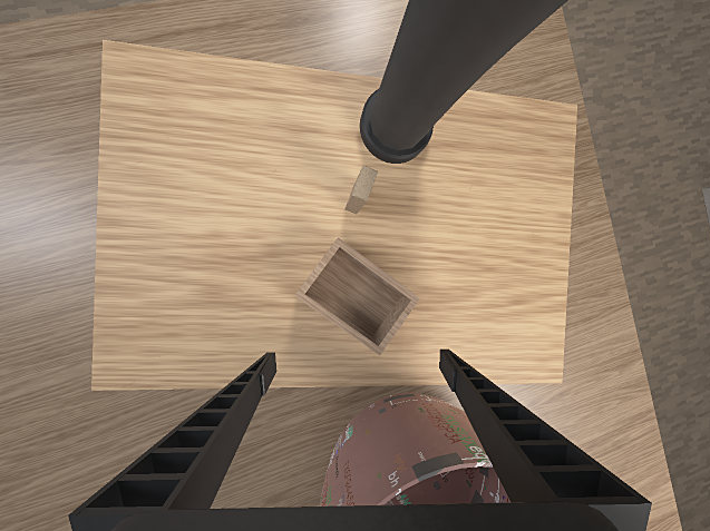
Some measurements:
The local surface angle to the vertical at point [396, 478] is 0°.
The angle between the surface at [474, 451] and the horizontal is 90°.
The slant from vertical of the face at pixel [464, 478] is 90°.
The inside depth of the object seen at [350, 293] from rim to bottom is 3.8cm.
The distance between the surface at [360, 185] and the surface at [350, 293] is 13.4cm.
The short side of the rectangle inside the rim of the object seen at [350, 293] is 6.3cm.
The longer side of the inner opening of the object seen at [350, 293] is 10.1cm.
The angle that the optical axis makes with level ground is 83°.
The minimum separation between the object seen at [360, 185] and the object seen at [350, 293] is 4.0cm.
